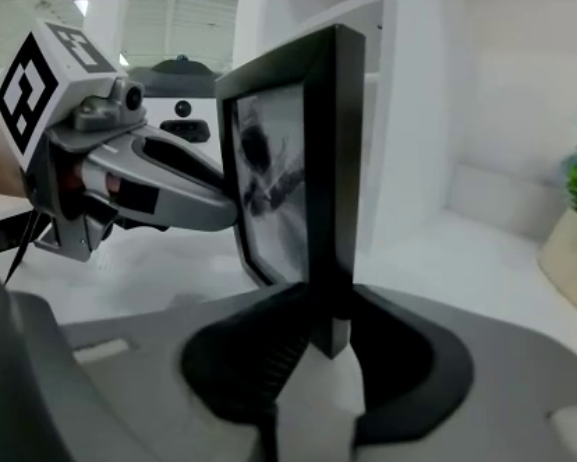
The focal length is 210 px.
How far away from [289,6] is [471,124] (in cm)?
40.2

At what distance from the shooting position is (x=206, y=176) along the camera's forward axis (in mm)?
177

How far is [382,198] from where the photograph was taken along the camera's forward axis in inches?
7.00

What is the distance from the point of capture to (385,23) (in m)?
0.104

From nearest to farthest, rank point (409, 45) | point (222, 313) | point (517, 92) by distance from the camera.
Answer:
1. point (222, 313)
2. point (409, 45)
3. point (517, 92)

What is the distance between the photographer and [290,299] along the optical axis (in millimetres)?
98

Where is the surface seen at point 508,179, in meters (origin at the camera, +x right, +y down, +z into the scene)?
(0.330, -0.060, 0.208)

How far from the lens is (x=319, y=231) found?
95 millimetres

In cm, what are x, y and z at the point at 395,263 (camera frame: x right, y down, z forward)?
(10.6, 3.6, 19.8)

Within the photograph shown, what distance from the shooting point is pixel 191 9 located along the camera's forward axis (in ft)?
6.517

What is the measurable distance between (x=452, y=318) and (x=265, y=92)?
12.9 cm

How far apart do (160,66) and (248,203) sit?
28.63 inches

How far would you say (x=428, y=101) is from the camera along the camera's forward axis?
0.158m

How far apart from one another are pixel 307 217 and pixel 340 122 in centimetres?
4.6

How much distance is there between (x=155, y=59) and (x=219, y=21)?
1841mm

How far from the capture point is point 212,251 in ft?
0.743

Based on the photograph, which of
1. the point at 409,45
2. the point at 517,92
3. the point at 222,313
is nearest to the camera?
the point at 222,313

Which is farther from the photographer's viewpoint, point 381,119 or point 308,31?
point 308,31

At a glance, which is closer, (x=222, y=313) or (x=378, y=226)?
(x=222, y=313)

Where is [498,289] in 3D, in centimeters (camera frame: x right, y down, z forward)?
(19.1, 6.9, 14.2)

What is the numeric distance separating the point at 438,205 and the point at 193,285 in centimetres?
33.9

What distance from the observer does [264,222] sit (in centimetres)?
13.4

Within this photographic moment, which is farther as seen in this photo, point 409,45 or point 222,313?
point 409,45
